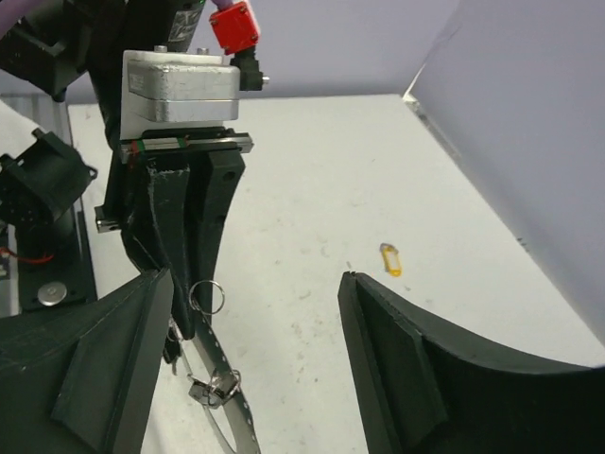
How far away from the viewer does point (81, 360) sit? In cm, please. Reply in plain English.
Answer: The camera sees point (81, 360) at a depth of 7.2 centimetres.
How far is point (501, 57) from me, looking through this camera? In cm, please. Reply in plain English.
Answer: In this image, the depth of point (501, 57) is roughly 78.3 centimetres.
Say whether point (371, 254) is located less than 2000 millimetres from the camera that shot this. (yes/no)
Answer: yes
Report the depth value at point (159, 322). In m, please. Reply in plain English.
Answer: Point (159, 322) appears at a camera distance of 0.129 metres.
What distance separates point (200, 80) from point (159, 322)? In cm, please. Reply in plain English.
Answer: The 3D distance between point (200, 80) and point (159, 322) comes to 10.1 centimetres.
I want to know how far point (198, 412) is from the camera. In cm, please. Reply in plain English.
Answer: The estimated depth of point (198, 412) from the camera is 42.6 centimetres.
